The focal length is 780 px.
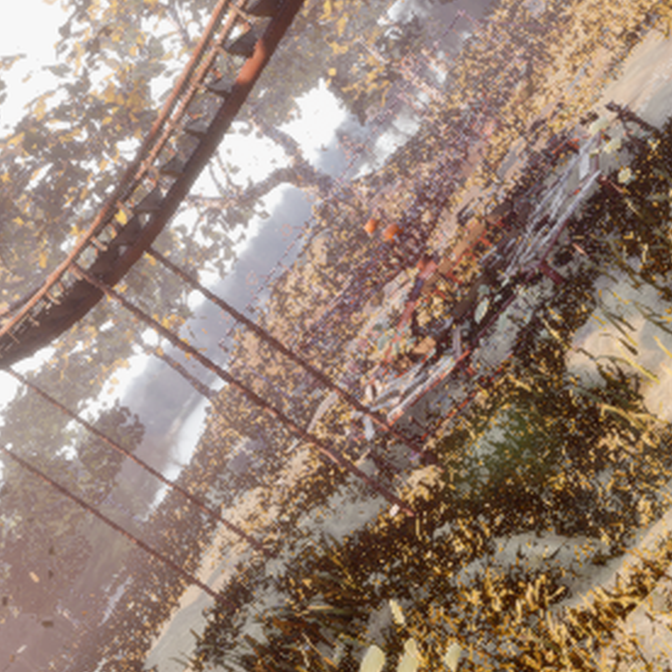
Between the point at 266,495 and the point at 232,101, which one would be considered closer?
the point at 232,101

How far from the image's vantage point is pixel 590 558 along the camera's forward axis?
10.9m

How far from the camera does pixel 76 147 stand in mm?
49500

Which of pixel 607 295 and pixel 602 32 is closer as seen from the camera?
pixel 607 295

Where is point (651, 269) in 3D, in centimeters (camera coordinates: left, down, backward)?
(-623, -120, -1669)

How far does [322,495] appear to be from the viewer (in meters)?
23.8

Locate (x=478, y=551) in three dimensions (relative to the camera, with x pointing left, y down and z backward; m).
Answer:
(-2.15, 3.36, -11.89)

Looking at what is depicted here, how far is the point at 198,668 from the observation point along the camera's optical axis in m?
22.0

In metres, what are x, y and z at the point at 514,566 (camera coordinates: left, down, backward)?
(-2.59, 3.43, -11.39)

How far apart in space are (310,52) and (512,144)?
3966 centimetres

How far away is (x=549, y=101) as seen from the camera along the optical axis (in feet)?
136

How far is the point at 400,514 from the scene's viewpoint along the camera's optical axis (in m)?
19.2

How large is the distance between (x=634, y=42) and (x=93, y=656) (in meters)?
41.9

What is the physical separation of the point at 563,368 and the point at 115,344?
60.1 m

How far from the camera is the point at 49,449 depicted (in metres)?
75.6

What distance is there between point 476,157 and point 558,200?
102 feet

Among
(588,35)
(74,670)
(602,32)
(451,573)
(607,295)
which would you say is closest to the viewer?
(451,573)

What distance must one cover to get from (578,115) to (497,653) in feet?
88.5

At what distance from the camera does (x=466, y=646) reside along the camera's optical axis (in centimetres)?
1003

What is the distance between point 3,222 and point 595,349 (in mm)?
39874

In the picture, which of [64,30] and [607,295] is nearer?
[607,295]

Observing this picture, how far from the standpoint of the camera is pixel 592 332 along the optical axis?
17.2 m

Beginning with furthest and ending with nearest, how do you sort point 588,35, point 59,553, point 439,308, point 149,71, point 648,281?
1. point 59,553
2. point 149,71
3. point 588,35
4. point 439,308
5. point 648,281
